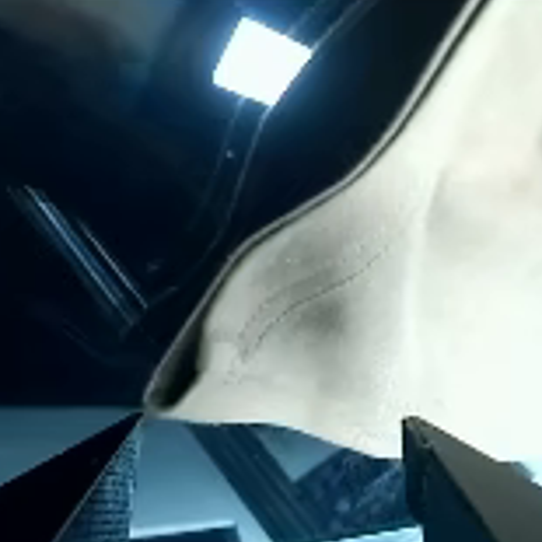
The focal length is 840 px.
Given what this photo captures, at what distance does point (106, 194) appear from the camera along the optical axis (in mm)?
158

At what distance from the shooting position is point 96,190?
156 millimetres

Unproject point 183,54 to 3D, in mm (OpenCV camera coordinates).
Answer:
(-15, -38, 150)

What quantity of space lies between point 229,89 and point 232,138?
11 mm

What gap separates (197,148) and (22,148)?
3.4 centimetres

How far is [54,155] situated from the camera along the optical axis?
14.7 cm

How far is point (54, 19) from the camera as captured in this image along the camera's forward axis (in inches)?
5.23

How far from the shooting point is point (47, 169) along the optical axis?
0.484 feet

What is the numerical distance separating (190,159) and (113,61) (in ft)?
0.09

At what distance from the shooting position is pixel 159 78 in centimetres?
15.0

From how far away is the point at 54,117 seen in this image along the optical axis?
0.468 ft

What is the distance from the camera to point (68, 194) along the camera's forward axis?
0.15 meters

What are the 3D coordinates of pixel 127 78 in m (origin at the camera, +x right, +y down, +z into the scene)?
(-0.025, -0.033, 0.146)

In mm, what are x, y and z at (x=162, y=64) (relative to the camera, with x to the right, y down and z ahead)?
(-19, -36, 149)

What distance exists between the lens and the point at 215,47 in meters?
0.15
